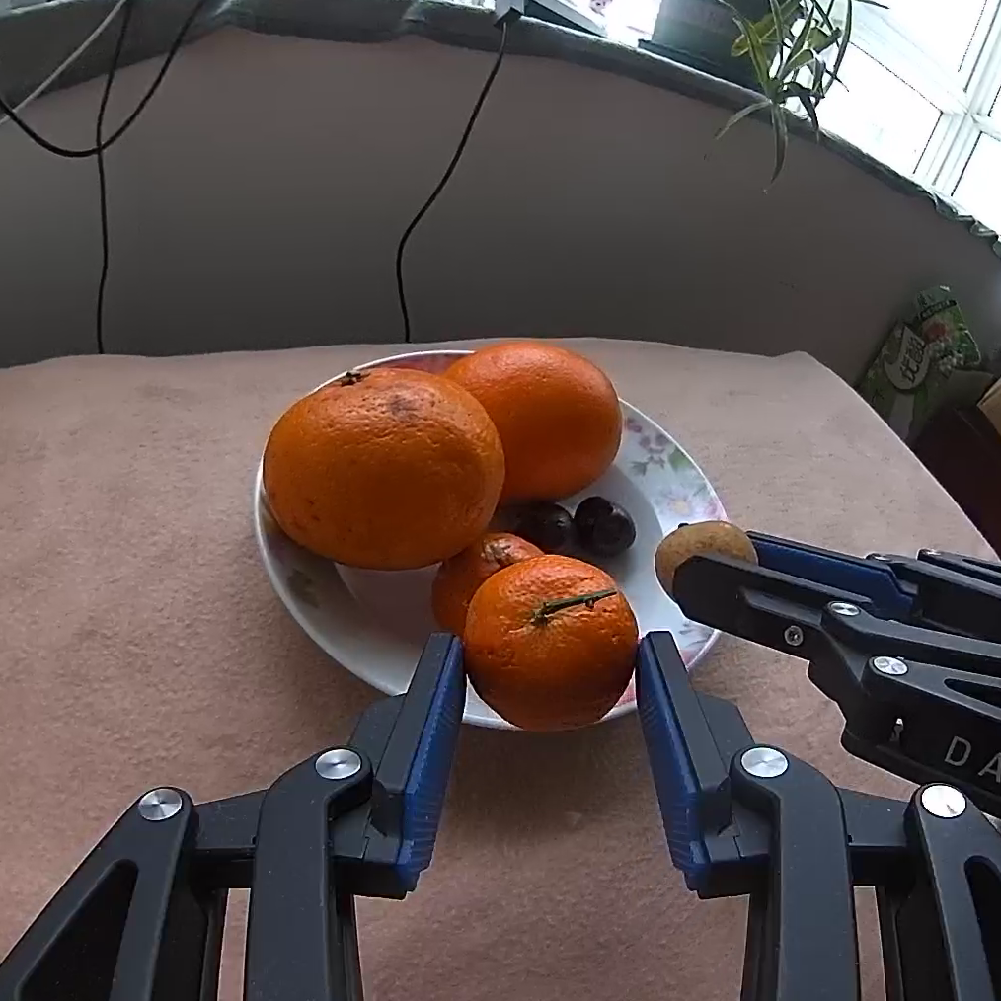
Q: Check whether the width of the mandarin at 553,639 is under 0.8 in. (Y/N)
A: N
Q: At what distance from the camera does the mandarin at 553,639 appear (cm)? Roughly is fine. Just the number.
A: 11
